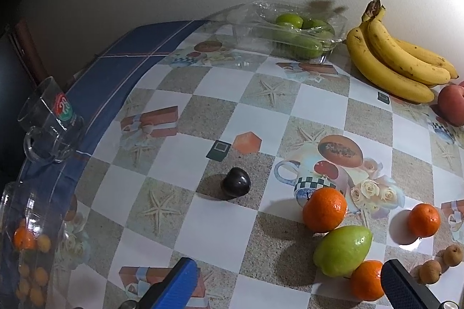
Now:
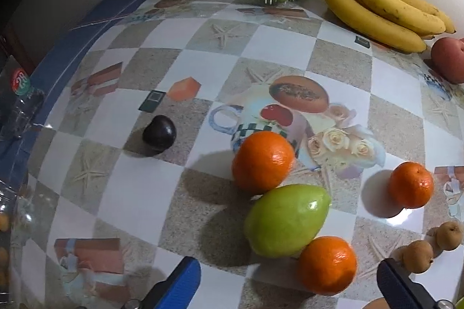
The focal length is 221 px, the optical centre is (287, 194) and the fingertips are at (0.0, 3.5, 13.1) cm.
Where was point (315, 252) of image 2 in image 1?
[364, 271]
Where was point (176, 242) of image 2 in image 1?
[256, 270]
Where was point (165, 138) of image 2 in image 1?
[243, 188]
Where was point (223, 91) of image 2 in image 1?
[281, 147]
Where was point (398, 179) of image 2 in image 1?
[415, 217]
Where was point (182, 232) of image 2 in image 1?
[260, 262]
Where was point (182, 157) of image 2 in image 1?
[255, 202]
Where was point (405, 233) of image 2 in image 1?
[420, 256]
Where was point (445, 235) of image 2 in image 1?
[450, 255]
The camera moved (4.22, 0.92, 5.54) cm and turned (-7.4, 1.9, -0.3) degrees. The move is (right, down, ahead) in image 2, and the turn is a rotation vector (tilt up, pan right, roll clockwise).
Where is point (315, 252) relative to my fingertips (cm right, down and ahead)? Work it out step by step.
Same point in image 1: (364, 271)
Lens distortion: too large to triangulate
Depth ≈ 11.9 cm
Right of the camera = (x − centre x) × depth / focal length = (315 − 287) × 11.9 / 221 = 1.5 cm
Down from the camera = (y − centre y) × depth / focal length = (252 − 194) × 11.9 / 221 = 3.1 cm
From the fingertips = (right, down, depth) − fingertips = (1.5, 3.1, 11.9) − (0.0, 3.5, 13.1) = (1.5, -0.4, -1.2) cm
Between the fingers? yes
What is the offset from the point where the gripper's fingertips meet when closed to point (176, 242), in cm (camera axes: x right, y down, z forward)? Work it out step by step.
Same point in image 1: (256, 270)
Lens distortion: too large to triangulate
Depth ≈ 13.6 cm
Right of the camera ≈ -7.6 cm
Down from the camera ≈ 3.3 cm
From the fingertips = (right, down, depth) − fingertips = (-7.6, 3.3, 13.6) − (0.0, 3.5, 13.1) = (-7.6, -0.2, 0.5) cm
Between the fingers? no
